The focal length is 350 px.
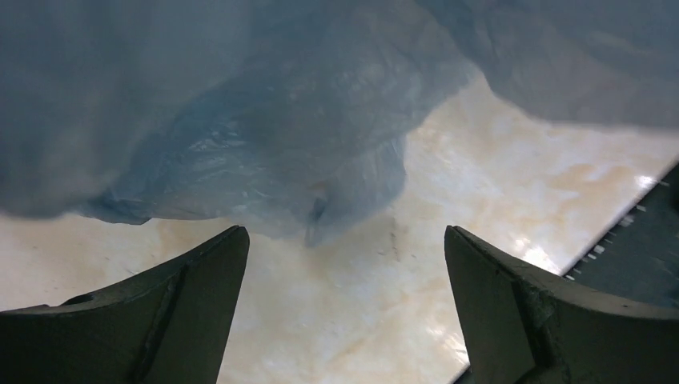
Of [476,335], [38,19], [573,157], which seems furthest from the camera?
[573,157]

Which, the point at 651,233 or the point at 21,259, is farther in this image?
the point at 651,233

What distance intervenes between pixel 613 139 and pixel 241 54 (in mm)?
212

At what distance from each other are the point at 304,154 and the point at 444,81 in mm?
81

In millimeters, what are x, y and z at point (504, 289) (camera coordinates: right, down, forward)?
(43, 27, 94)

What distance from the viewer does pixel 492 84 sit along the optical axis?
18.3 cm

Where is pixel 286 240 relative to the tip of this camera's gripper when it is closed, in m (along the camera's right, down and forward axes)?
(-0.030, 0.005, 0.029)

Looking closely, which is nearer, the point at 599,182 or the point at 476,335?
the point at 476,335

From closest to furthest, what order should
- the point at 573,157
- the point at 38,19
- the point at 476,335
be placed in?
the point at 476,335, the point at 38,19, the point at 573,157

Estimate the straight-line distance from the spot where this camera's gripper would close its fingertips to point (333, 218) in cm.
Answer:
3.2

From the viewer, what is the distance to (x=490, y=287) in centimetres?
10.3

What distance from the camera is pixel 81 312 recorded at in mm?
62

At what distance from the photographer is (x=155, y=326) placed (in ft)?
0.263

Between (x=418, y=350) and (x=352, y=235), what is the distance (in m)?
0.082

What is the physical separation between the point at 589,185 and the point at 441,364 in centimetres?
13.8

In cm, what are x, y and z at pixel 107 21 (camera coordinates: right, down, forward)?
(-10.3, -7.4, 14.7)

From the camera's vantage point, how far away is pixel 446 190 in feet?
0.616

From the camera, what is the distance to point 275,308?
7.19 inches

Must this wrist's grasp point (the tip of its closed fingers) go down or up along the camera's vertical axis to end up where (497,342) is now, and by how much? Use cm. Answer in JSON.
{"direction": "down", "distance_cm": 2.4}

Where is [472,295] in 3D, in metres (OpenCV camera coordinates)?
(0.044, 0.035, 0.118)

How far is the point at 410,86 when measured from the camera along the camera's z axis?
17.6 centimetres

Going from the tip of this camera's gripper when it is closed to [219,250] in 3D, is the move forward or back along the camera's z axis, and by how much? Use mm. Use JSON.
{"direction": "back", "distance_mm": 30}

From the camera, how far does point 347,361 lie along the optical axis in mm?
194

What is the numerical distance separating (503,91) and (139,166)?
0.188m

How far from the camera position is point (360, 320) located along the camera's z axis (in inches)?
7.55

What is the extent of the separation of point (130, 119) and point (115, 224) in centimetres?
5.0

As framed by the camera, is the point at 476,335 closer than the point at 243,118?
Yes
